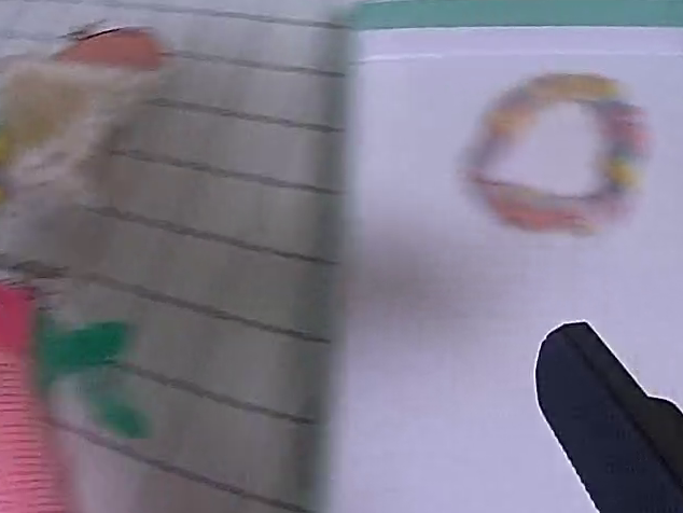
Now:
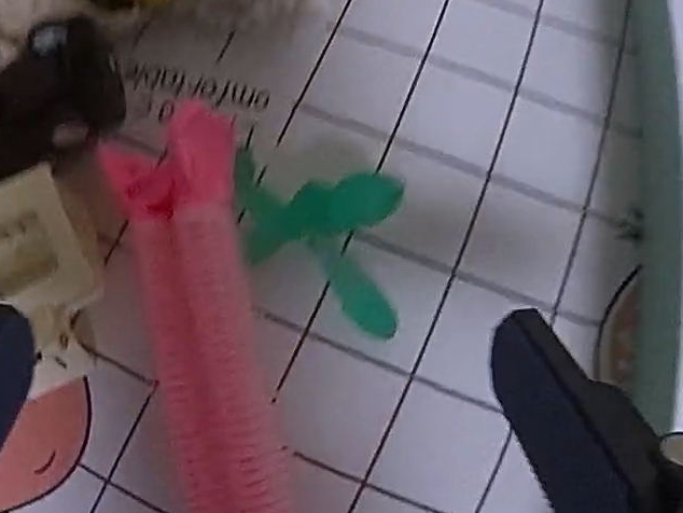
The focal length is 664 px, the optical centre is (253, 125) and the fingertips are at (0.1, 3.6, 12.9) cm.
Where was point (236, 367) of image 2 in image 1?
[31, 462]
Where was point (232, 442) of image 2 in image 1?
[28, 510]
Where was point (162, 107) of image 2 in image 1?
out of view
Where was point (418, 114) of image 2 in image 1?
[166, 272]
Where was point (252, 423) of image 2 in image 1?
[42, 498]
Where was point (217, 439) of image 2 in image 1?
[18, 508]
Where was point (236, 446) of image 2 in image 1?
out of view
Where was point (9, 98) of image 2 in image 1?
out of view
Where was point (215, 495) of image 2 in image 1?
out of view
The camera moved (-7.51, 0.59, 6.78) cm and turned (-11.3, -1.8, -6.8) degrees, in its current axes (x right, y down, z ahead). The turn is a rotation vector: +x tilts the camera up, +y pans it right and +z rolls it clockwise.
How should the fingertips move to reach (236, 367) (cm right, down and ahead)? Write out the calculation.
Same point in image 1: (31, 462)
Lens distortion: too large to triangulate
Estimated depth ≈ 13.6 cm
Right of the camera ≈ -0.4 cm
Down from the camera ≈ 5.2 cm
From the fingertips = (right, down, depth) − fingertips = (-0.4, 5.2, 13.6) − (0.1, 3.6, 12.9) = (-0.5, 1.6, 0.7) cm
If I closed now, would that point be between the fingertips? maybe
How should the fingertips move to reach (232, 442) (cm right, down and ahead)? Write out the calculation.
Same point in image 1: (28, 510)
Lens distortion: too large to triangulate
Estimated depth ≈ 12.9 cm
Right of the camera ≈ -0.4 cm
Down from the camera ≈ 6.7 cm
From the fingertips = (right, down, depth) − fingertips = (-0.4, 6.7, 12.9) − (0.1, 3.6, 12.9) = (-0.5, 3.1, 0.0) cm
If I closed now, would that point be between the fingertips? no
